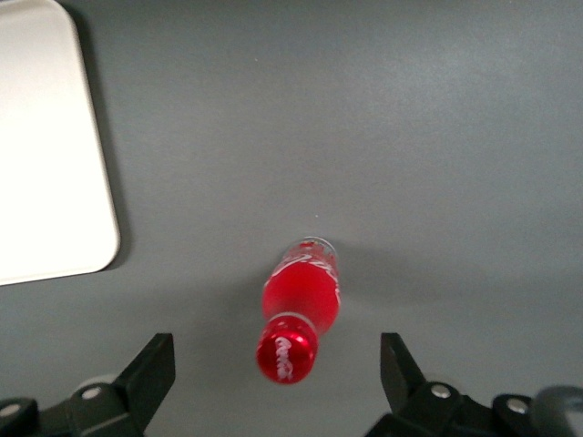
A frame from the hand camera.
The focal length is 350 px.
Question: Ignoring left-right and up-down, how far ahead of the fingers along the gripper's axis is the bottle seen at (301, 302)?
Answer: 0.027 meters

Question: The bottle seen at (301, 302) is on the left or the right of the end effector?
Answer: right

